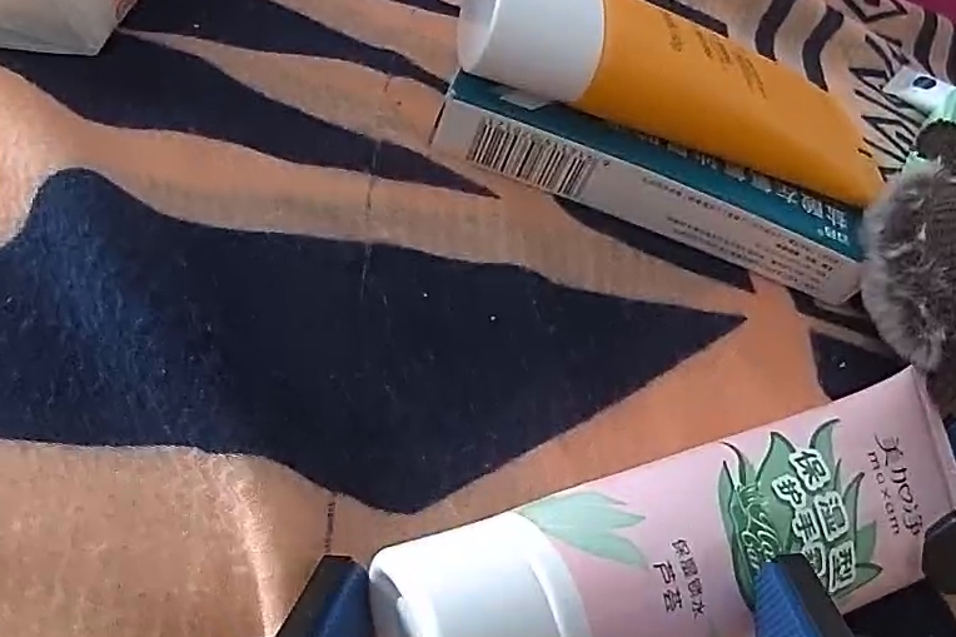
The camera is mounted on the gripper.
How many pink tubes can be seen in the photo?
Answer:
There is one pink tube.
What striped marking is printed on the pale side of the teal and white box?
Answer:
a black barcode
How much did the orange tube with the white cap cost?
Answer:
The photo doesn't show a price, so I can't tell what it cost.
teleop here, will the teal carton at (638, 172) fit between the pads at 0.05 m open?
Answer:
yep
